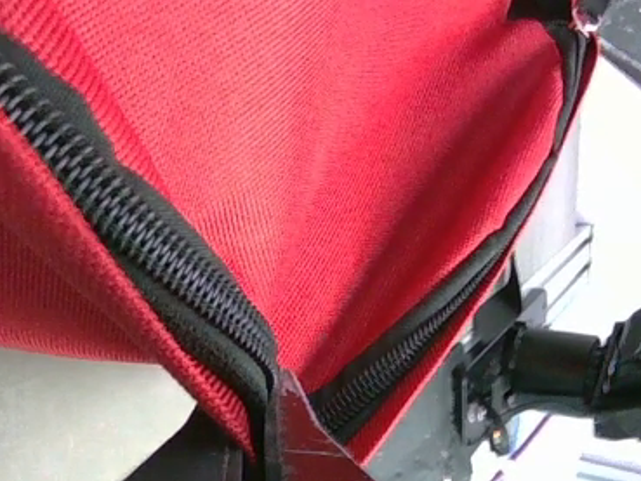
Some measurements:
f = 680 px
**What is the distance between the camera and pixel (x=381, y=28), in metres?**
Maybe 0.232 m.

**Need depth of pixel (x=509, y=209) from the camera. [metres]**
It's 0.252 m away.

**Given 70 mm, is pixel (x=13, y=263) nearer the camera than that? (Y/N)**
N

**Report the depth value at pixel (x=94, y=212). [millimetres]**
Approximately 92 mm.

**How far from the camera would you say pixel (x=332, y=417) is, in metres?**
It's roughly 0.175 m from the lens.

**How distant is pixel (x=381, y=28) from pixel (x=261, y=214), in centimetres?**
Somewhere around 8.2 cm.

